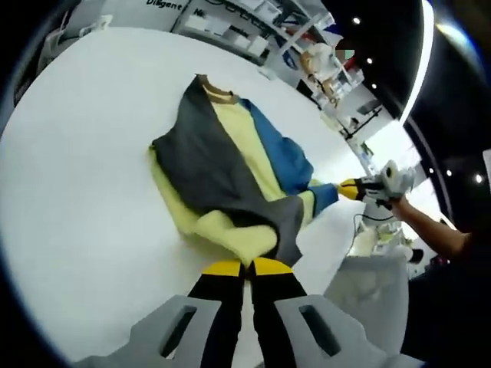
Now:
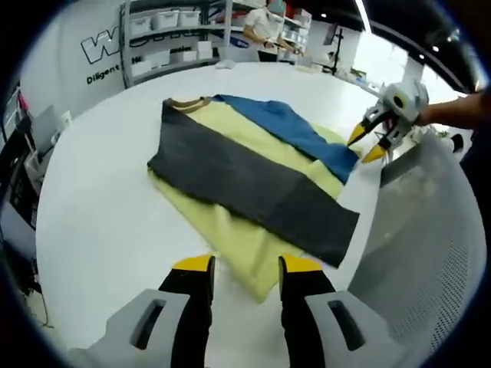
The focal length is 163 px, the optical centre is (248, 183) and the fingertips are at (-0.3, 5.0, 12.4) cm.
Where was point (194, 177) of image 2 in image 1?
[195, 185]
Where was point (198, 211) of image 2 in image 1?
[187, 221]
